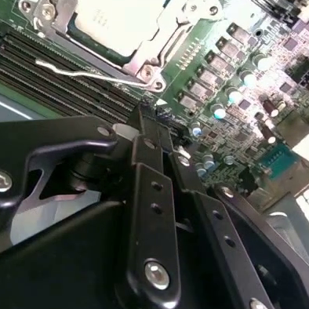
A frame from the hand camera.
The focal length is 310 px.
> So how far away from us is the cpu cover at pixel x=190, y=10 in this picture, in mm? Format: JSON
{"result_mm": 177}
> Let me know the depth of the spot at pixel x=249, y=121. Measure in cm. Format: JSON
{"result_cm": 22.9}
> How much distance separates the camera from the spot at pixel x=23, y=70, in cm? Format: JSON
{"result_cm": 19.1}
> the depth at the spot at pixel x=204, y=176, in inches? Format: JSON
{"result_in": 10.1}
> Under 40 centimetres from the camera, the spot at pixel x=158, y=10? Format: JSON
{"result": true}
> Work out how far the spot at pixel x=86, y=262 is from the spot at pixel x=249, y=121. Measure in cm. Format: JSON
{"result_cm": 18.8}
